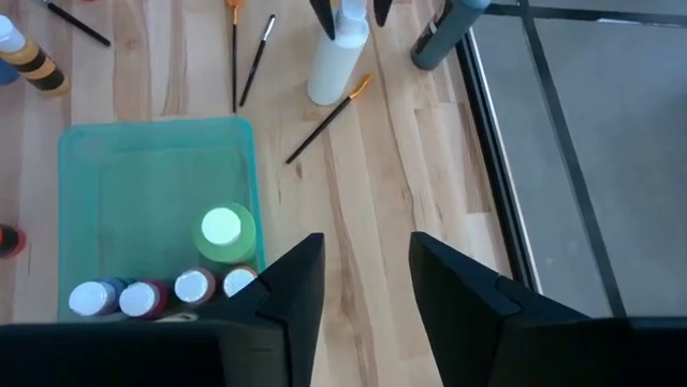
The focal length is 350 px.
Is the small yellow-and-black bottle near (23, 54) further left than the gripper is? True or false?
True.
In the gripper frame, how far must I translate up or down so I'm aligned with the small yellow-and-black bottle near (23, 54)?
Up: 6.1 cm.
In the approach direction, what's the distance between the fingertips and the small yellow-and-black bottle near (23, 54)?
About 27.0 cm.
